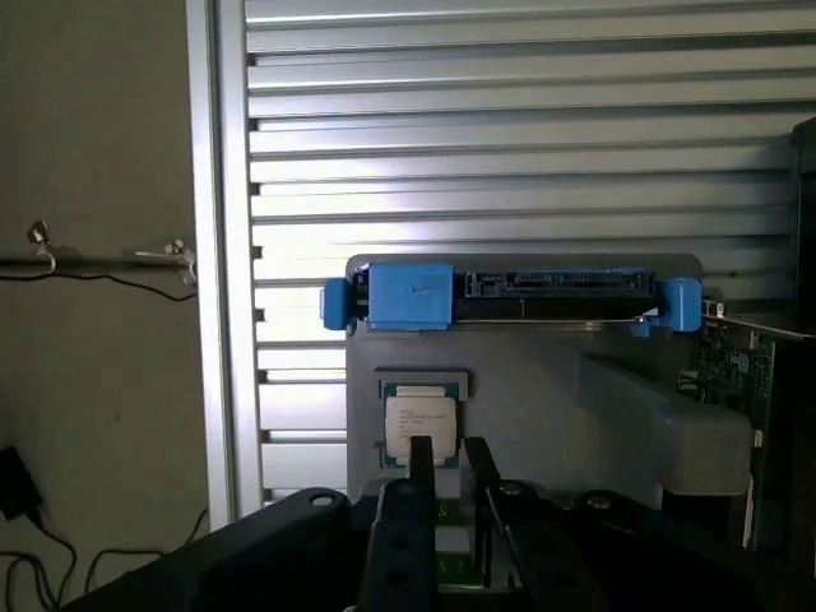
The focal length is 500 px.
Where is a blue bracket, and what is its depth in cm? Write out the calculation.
Position in the image: (681, 293)
Endpoints: (666, 281), (666, 327)
Apparent size = 327 − 281 = 46 px
Actual size ≈ 1.4 cm
Distance = focal length × actual size / apparent size = 500 × 1.4 / 46 = 15.2 cm
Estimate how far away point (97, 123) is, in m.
1.16
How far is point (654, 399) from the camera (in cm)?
19.6
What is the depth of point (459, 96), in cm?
30.5
